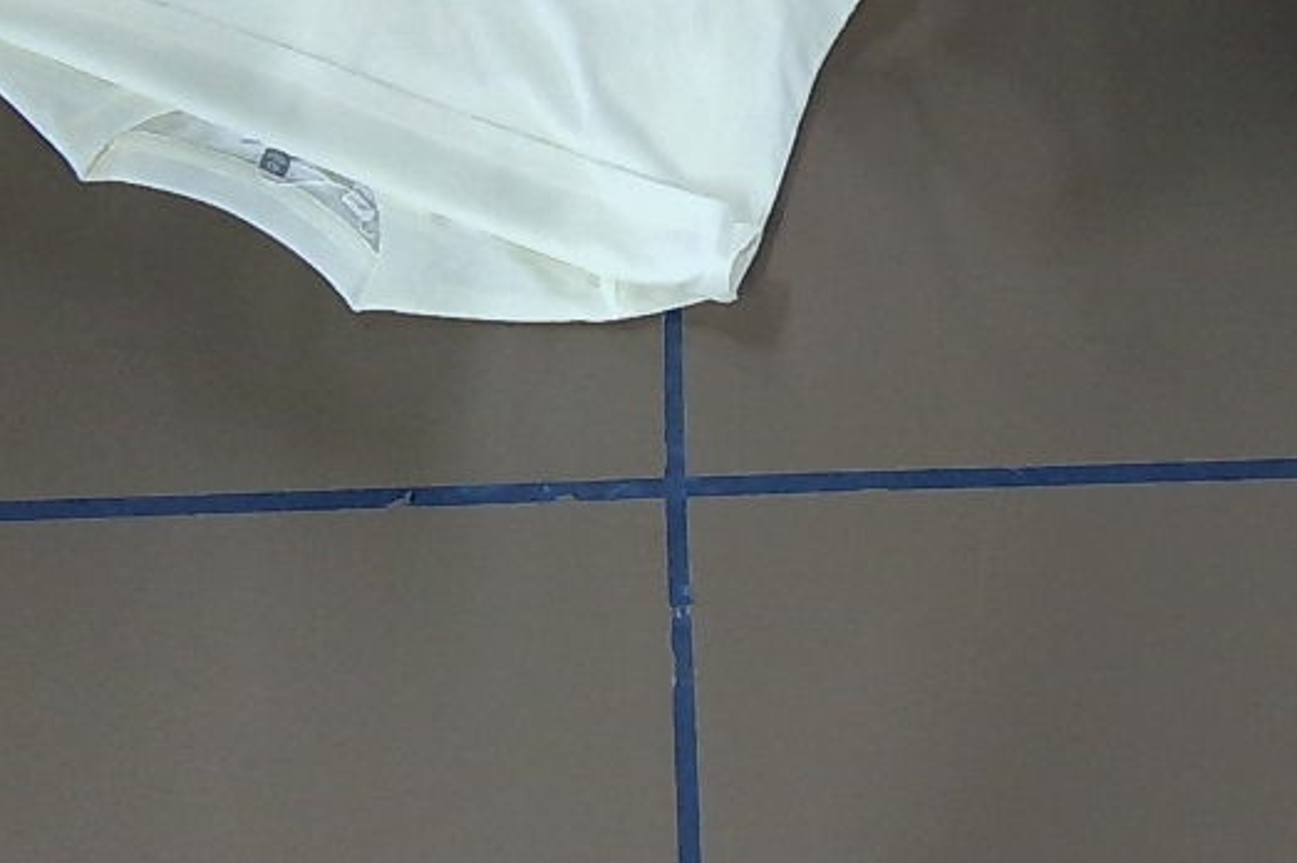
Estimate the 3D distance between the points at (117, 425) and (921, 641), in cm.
40.4
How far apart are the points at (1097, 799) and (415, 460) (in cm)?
35.9
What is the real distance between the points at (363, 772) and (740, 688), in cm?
17.4
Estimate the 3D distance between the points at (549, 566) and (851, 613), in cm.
14.5
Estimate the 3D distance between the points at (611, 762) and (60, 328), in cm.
35.0
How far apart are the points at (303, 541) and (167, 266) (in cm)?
16.8
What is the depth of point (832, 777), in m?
0.781
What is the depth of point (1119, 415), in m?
0.858
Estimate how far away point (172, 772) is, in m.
0.767
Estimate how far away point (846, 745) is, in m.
0.784
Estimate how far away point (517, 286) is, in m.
0.873
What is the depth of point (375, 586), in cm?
80.7
